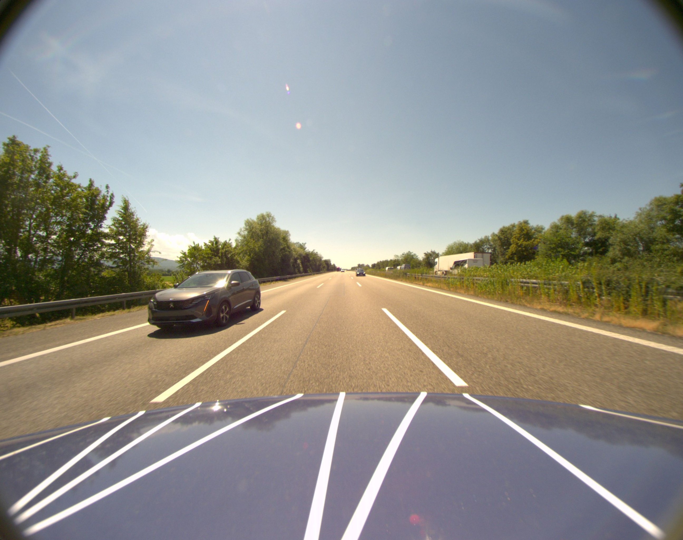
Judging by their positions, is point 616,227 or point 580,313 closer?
point 580,313

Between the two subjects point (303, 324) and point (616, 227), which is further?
point (616, 227)

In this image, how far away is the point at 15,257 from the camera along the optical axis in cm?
1007

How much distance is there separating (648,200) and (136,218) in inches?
1869

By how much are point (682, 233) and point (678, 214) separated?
1806mm

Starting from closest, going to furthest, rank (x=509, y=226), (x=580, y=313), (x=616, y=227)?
(x=580, y=313) < (x=616, y=227) < (x=509, y=226)

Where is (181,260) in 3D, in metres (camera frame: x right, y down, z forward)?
(-15.33, -1.12, 22.85)

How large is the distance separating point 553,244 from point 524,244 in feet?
31.0

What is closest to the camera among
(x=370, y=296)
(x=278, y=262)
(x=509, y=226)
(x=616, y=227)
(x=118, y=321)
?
(x=118, y=321)

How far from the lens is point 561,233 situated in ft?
104

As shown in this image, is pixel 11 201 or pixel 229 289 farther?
pixel 11 201

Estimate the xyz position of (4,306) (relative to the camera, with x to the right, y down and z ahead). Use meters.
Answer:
(-13.91, 1.38, 9.87)

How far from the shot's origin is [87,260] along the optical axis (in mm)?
12540

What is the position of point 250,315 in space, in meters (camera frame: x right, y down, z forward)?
(-3.55, 1.63, 9.25)

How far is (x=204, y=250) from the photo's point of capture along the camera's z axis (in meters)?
23.8

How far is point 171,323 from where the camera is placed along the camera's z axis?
20.3 ft

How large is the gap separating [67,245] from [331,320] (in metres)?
13.8

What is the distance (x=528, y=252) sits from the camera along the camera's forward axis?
40519mm

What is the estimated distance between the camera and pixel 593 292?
23.6 ft

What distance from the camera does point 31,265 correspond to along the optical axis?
1025 centimetres

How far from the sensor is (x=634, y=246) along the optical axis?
2654cm

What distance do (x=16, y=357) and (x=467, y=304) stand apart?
13.0m

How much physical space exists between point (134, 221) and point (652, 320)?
22.4 m
